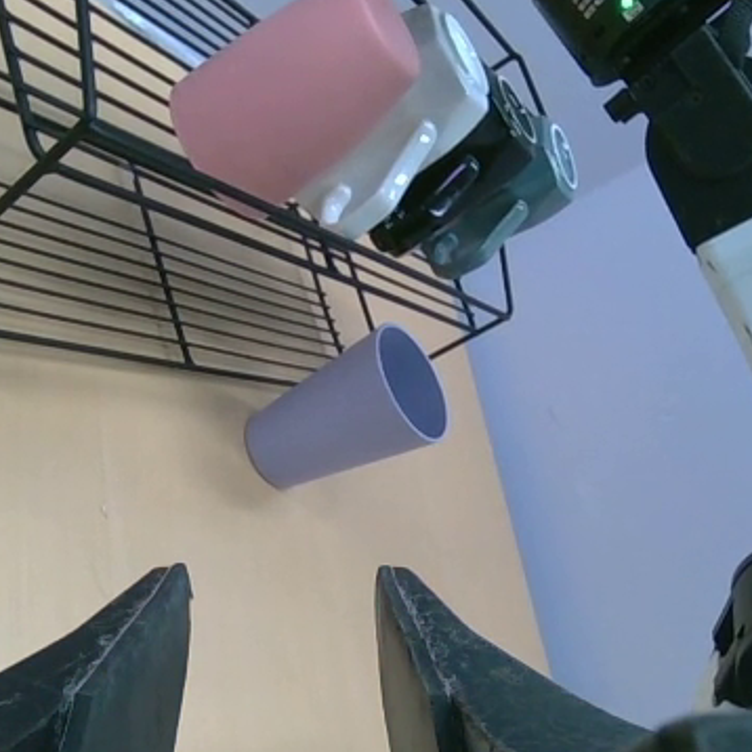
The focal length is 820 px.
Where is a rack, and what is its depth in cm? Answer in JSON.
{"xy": [91, 244], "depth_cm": 52.9}
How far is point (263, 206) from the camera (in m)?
0.386
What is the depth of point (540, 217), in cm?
59.1
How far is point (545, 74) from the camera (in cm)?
83.7
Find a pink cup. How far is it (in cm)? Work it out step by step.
Pixel: (282, 103)
Edge pixels: (253, 29), (347, 155)
Apparent span = √((347 − 253)² + (155 − 29)²) = 157 px
True span ≈ 7.0 cm
Distance = focal length × true span / apparent span = 820 × 7.0 / 157 = 36.6 cm
